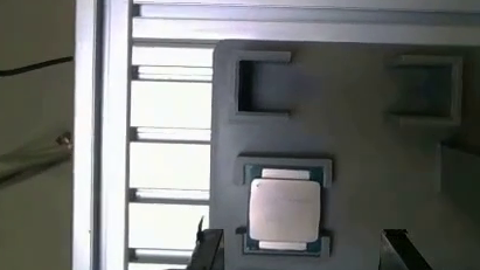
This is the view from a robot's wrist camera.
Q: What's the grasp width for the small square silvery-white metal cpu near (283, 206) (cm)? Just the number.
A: 4.2
